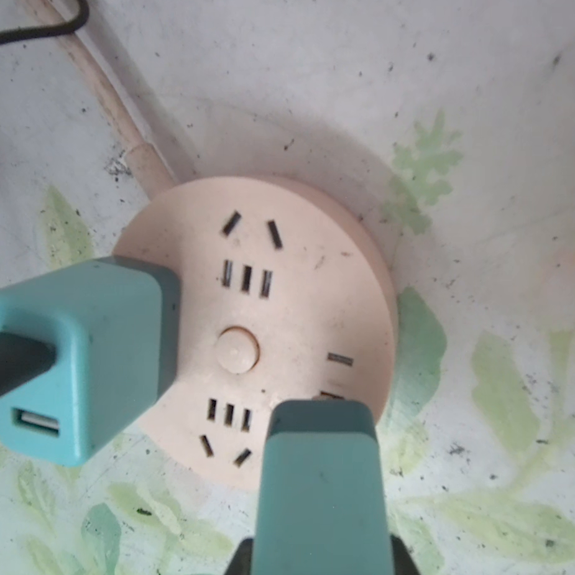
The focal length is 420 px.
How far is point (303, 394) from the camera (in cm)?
13.5
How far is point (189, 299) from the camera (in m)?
0.133
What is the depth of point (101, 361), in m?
0.100
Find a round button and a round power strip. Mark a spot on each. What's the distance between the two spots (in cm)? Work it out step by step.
Round button: pixel (235, 342), depth ≈ 13.3 cm
Round power strip: pixel (277, 262), depth ≈ 12.4 cm
Gap in the image plane ≈ 2.7 cm
Depth gap = 13.3 - 12.4 = 0.9 cm
Straight-line distance = sqrt(gap in the image plane^2 + depth gap^2) = sqrt(2.7^2 + 0.9^2) = 2.8 cm
